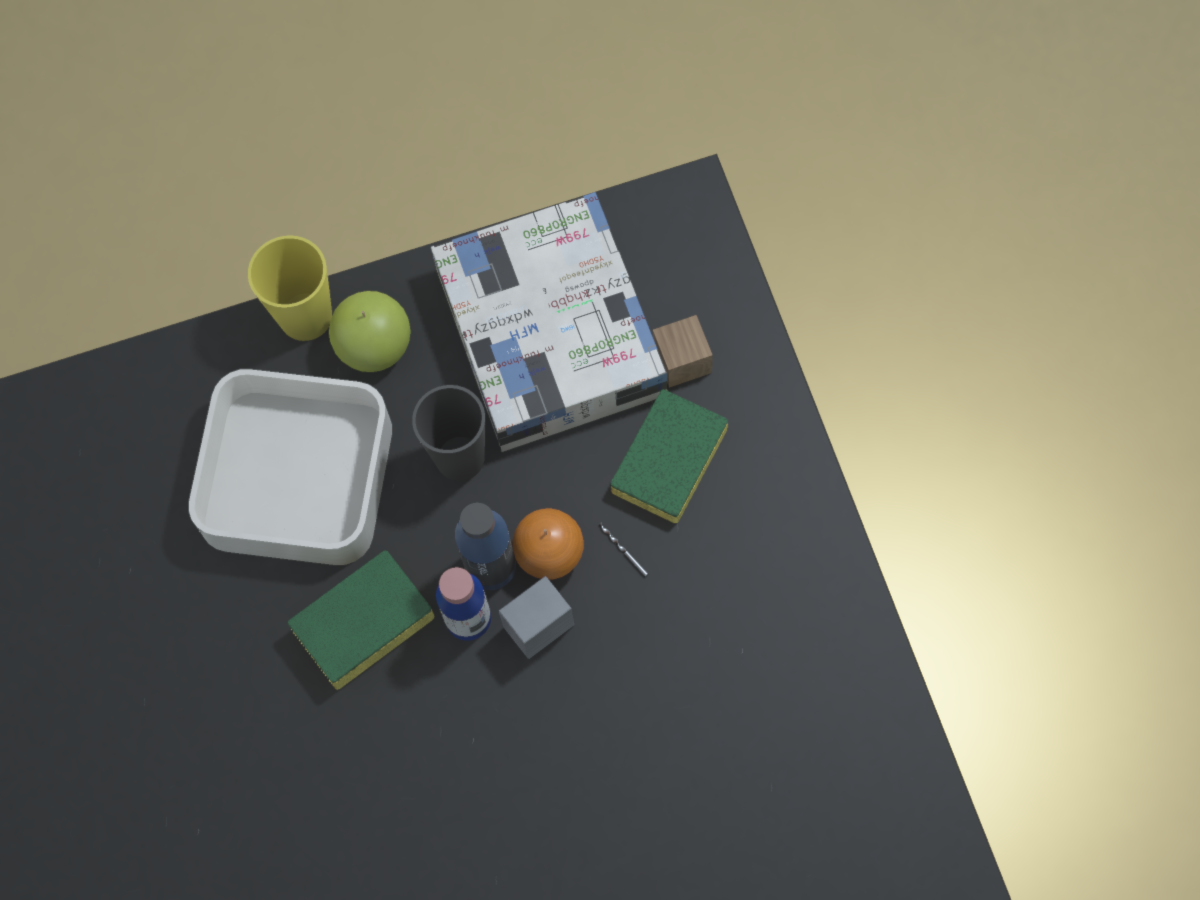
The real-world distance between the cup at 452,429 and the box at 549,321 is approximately 14 centimeters.
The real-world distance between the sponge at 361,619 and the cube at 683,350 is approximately 40 centimeters.
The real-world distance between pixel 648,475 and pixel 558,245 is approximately 24 centimeters.
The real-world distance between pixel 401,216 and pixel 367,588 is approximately 101 centimeters.
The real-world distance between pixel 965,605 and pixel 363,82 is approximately 110 centimeters.
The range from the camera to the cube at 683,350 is 206 centimeters.
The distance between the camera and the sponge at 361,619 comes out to 200 centimeters.
